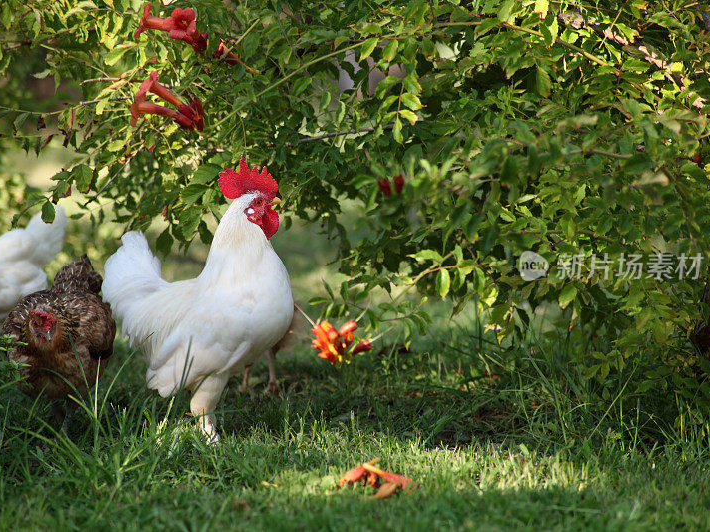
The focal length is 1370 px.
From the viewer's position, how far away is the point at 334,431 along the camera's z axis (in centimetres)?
709

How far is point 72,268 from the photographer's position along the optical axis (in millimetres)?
8506

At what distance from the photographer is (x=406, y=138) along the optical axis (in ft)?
21.9

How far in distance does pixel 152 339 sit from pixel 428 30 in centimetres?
271

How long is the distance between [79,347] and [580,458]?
270 centimetres

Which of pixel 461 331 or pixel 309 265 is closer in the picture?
pixel 461 331

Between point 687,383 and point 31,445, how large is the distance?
3.12m

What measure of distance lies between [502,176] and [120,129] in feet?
10.9

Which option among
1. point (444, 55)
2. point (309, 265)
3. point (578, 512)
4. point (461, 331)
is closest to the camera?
point (578, 512)

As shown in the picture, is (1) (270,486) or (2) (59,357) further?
(2) (59,357)

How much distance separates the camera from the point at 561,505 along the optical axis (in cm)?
511

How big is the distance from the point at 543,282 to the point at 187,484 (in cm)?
180

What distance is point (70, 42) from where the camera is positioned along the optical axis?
25.0ft

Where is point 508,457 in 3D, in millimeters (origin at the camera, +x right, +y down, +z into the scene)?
(728, 908, 6484)

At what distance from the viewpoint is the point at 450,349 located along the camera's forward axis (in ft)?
31.9

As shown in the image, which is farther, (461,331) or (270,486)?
(461,331)

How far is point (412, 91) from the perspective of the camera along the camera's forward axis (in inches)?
211

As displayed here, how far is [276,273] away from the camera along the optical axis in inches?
261

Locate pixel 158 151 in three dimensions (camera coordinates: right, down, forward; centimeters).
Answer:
(-110, -64, 762)

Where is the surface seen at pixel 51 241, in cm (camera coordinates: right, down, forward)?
(-210, -17, 946)

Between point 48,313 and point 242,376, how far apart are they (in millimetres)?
2832

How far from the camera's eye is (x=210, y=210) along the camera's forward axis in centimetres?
687

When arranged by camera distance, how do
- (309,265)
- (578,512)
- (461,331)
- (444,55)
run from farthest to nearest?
(309,265) > (461,331) > (444,55) > (578,512)
